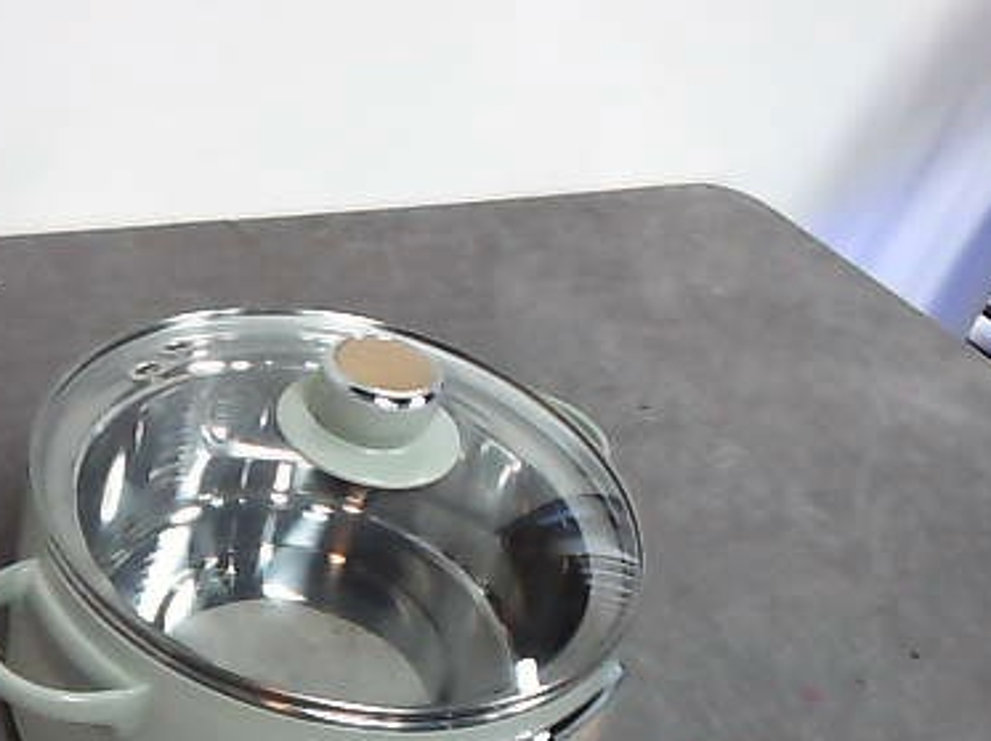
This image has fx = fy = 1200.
Pushing it toward the image centre, which direction does the lid go: left or right?
=> Right.
Which side should I shove the lid from, left or right, so it slides out of the frame across the closer side edge?
=> Right.
